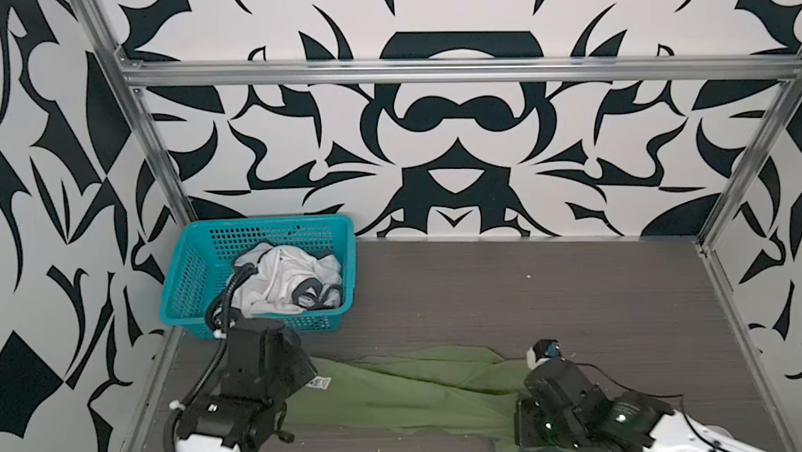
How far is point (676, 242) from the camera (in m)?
1.26
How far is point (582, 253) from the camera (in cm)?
122.9
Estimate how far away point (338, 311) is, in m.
0.97
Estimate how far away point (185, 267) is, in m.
1.07
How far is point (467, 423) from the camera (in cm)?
93.5
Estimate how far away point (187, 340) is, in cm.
108.0
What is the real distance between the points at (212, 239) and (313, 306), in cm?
32.2
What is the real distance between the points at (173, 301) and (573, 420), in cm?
76.7
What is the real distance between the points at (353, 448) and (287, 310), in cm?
27.1
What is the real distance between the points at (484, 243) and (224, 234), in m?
0.58
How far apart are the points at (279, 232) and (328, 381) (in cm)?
51.2
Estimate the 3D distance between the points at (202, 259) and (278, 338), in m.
0.62
